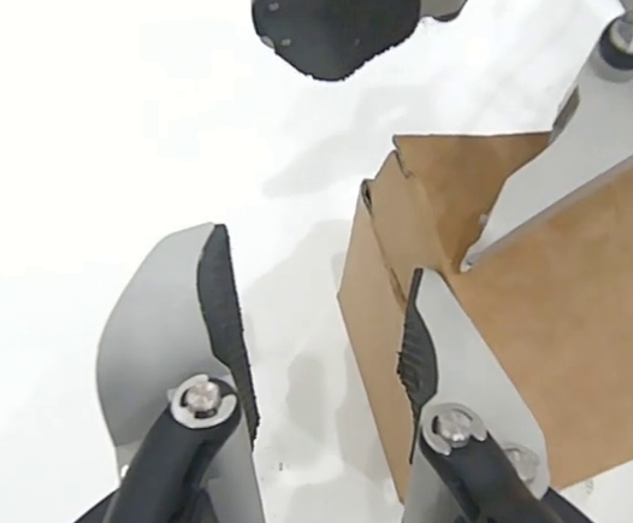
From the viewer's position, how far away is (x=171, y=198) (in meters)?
0.234

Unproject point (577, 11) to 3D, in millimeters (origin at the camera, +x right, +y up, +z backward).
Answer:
(134, 129, -295)

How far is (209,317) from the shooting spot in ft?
0.286

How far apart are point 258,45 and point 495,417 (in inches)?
8.85

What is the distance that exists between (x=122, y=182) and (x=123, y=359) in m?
0.166

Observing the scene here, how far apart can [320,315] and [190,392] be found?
13.8 cm

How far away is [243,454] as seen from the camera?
8.3cm

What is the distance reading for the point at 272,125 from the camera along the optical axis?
252 millimetres

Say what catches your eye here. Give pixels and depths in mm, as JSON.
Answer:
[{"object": "carton", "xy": [603, 325], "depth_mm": 122}]

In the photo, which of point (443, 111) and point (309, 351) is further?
point (443, 111)

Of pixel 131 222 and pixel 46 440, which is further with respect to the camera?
pixel 131 222

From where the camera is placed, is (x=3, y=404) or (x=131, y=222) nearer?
(x=3, y=404)

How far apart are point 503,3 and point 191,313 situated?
0.901 ft

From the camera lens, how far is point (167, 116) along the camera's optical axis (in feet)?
0.820

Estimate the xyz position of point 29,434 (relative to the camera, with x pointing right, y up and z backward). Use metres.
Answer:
(-0.098, -0.059, -0.193)

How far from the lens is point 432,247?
13.2cm

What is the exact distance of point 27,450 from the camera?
0.191 metres

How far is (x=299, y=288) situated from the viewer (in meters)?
0.222
